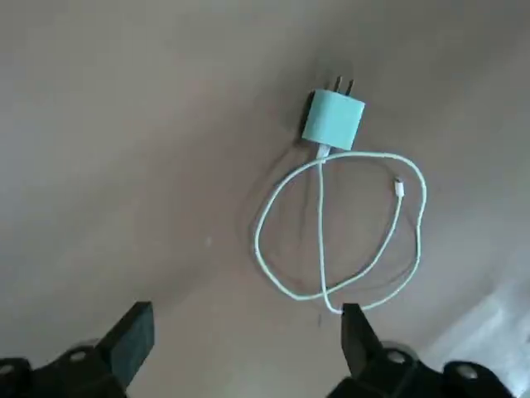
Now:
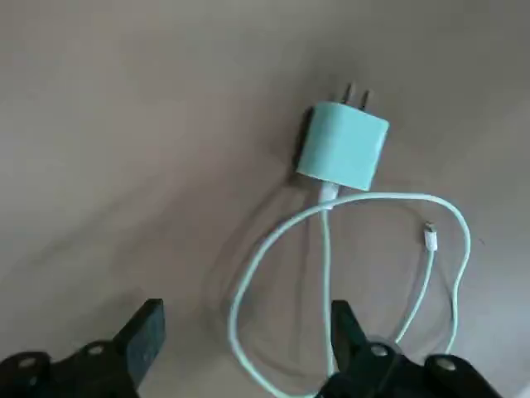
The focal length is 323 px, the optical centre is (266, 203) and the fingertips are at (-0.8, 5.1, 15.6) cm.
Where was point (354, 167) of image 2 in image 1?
[340, 134]
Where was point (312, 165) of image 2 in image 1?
[312, 133]
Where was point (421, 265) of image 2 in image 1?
[391, 208]
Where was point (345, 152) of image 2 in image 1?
[334, 123]
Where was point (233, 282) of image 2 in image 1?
[258, 212]
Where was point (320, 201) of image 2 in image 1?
[318, 157]
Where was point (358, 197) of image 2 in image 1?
[344, 154]
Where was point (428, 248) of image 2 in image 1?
[397, 194]
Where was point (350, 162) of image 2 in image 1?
[338, 131]
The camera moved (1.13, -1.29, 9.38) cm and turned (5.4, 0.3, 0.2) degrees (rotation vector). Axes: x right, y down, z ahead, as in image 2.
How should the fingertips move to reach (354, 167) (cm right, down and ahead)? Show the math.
Same point in image 1: (340, 134)
Lens distortion: small
With the camera's turn undone = (340, 134) rotated by (-5.4, -0.3, -0.2) degrees = (337, 165)
Parallax in x = 337 - 354 = -17 px
Pixels from centre = 337 - 266 = 71 px
Depth = (focal length × move right - pixels from centre × move ahead) / parallax = (323 × 1.13 - 71 × 9.38) / (-17) = (364.99 - 665.98) / (-17) = -300.99 / (-17) = 17.7 cm
Right of the camera = (x - centre x) × depth / focal length = (354 - 266) × 17.7 / 323 = 4.8 cm
Down from the camera = (y - centre y) × depth / focal length = (167 - 203) × 17.7 / 323 = -2.0 cm
From the fingertips = (right, down, depth) - fingertips = (4.8, -2.0, 17.7) - (-0.8, 5.1, 15.6) = (5.6, -7.1, 2.1) cm
If I closed now, would that point be between the fingertips? no
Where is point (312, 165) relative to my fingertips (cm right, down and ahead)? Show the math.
Same point in image 1: (312, 133)
Lens distortion: small
With the camera's turn undone = (312, 133) rotated by (-5.4, -0.3, -0.2) degrees = (309, 164)
Parallax in x = 309 - 312 = -3 px, too small to triangulate
Depth ≈ 18.0 cm
Right of the camera = (x - centre x) × depth / focal length = (312 - 266) × 18.0 / 323 = 2.6 cm
Down from the camera = (y - centre y) × depth / focal length = (165 - 203) × 18.0 / 323 = -2.1 cm
From the fingertips = (right, down, depth) - fingertips = (2.6, -2.1, 18.0) - (-0.8, 5.1, 15.6) = (3.4, -7.2, 2.4) cm
If I closed now, would that point be between the fingertips? no
